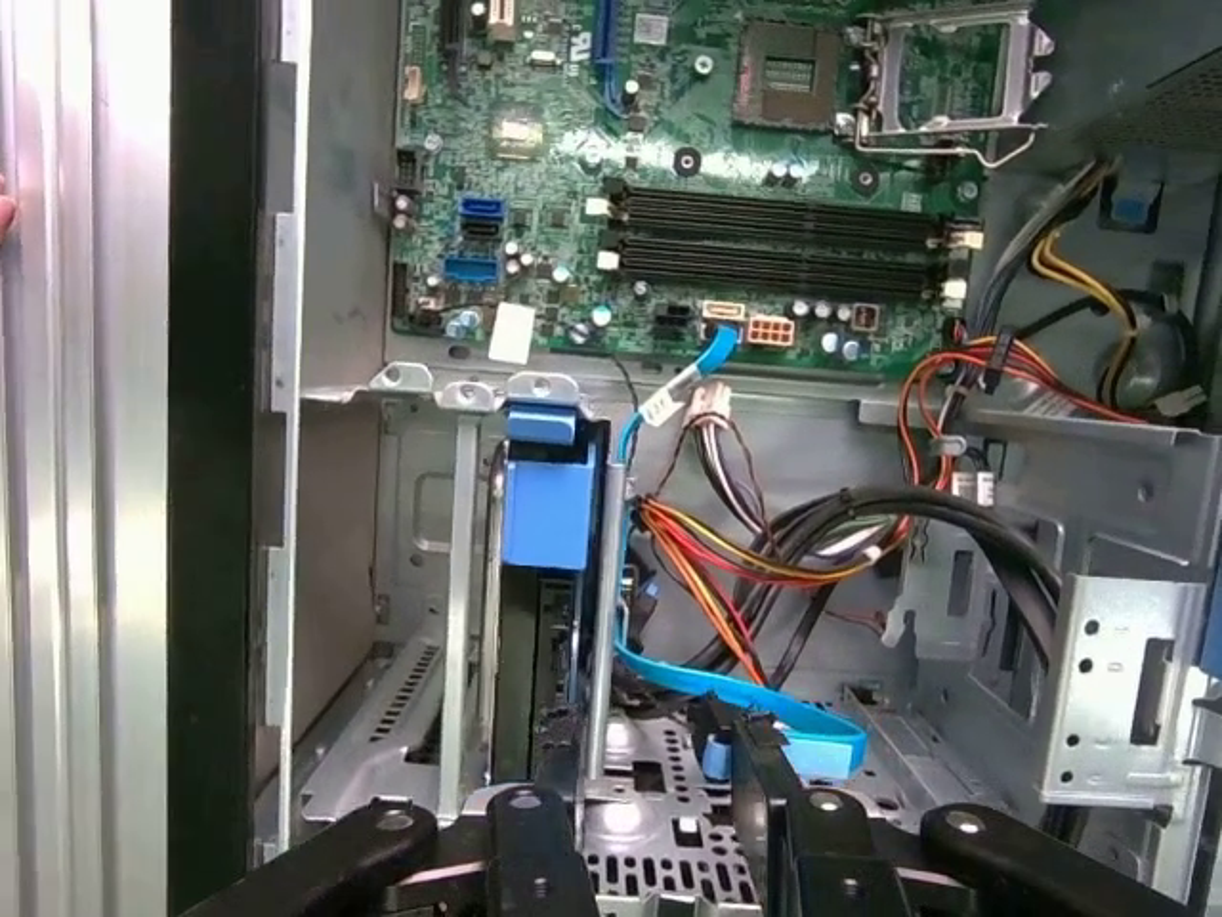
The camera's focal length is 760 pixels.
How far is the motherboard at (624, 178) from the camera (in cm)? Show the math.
Actual size ≈ 24.3 cm
Endpoints: (397, 171), (981, 191)
Size in pixels = √((981 − 397)² + (191 − 171)²) = 584 px
Depth = focal length × actual size / size in pixels = 760 × 24.3 / 584 = 31.6 cm
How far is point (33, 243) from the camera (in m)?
0.16
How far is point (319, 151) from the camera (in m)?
0.24
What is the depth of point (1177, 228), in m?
0.33
